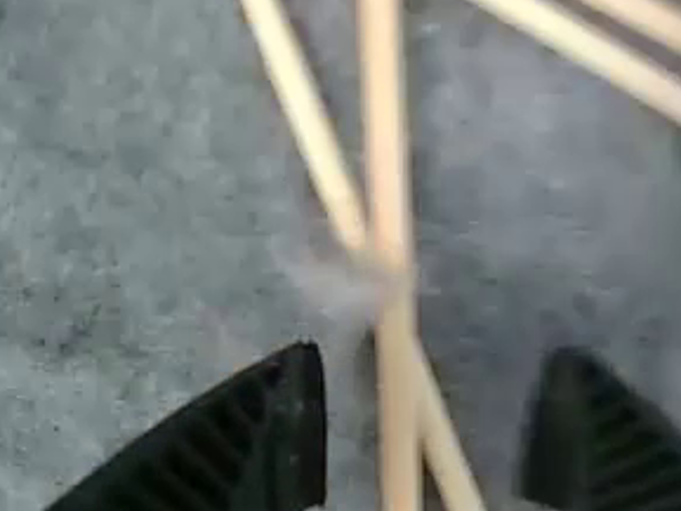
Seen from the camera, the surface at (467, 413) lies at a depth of 188 millimetres.
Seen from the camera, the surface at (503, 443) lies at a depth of 189 millimetres.
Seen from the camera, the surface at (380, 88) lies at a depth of 172 millimetres.
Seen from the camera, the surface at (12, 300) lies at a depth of 172 millimetres.
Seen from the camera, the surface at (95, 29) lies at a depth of 169 millimetres.
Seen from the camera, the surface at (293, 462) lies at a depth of 119 millimetres.
